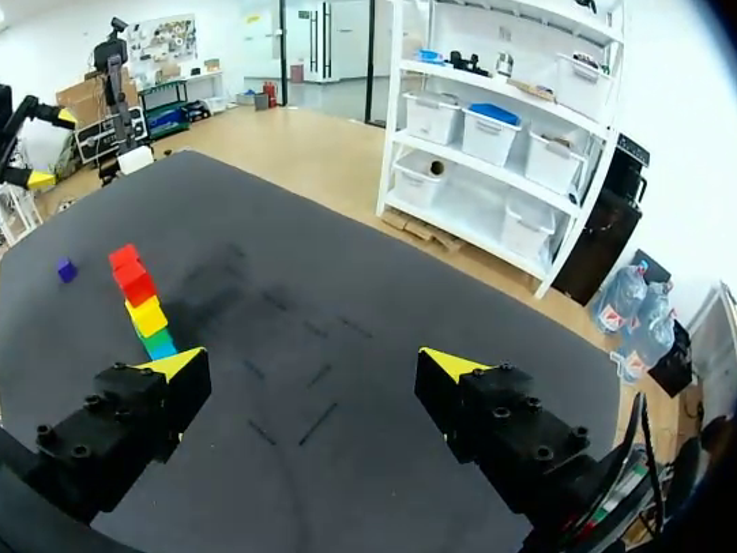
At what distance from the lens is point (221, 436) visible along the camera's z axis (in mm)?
224

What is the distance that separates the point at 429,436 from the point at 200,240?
43.5 cm

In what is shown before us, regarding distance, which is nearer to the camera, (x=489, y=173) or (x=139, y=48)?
(x=489, y=173)

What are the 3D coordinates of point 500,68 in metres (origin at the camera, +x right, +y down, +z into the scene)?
(0.678, -0.946, 0.998)

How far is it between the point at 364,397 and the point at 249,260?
25.5 cm

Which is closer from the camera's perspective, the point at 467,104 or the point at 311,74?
the point at 467,104

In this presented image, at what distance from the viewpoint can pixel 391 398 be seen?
11.21 inches

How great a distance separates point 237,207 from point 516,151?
4.763ft

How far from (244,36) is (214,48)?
0.532 meters

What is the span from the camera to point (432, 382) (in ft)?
0.319

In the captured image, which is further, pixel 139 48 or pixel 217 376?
pixel 139 48

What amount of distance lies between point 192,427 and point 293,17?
4.389 metres

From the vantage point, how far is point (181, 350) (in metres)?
0.279

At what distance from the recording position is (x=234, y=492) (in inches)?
7.38

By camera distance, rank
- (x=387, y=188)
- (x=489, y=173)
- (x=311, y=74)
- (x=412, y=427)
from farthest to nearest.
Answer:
1. (x=311, y=74)
2. (x=387, y=188)
3. (x=489, y=173)
4. (x=412, y=427)

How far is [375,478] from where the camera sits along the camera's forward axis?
0.727ft

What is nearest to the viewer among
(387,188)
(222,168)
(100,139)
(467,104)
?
(222,168)

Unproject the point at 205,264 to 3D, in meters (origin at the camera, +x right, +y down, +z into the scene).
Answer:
(-0.241, -0.014, 0.380)

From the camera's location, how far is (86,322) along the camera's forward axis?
260 millimetres

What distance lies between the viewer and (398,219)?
1732 mm

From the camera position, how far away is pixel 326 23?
8.244ft

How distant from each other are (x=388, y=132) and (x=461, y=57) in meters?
0.654

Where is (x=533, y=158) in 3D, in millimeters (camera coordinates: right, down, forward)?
(785, -513, 1096)
